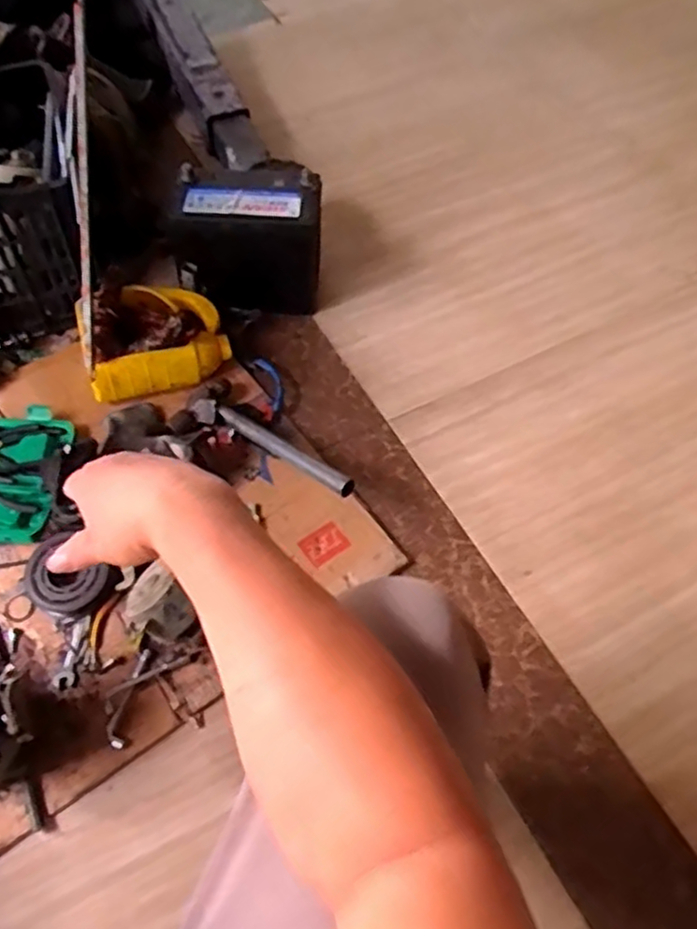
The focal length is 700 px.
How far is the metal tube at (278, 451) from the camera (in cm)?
97.3
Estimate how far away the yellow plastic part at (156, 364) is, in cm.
110.3
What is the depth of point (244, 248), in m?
1.113
